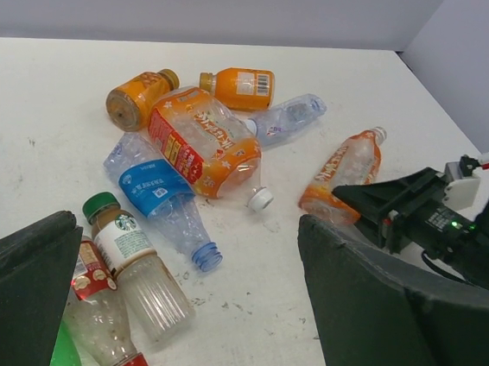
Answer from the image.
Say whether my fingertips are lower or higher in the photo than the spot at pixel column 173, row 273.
higher
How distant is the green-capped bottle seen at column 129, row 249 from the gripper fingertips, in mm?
250
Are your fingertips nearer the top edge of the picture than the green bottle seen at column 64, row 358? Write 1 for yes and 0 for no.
1
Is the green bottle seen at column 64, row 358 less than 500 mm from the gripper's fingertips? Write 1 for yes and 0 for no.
1
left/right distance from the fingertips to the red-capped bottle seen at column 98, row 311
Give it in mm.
89 left
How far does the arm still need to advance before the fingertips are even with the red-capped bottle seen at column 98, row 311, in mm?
40
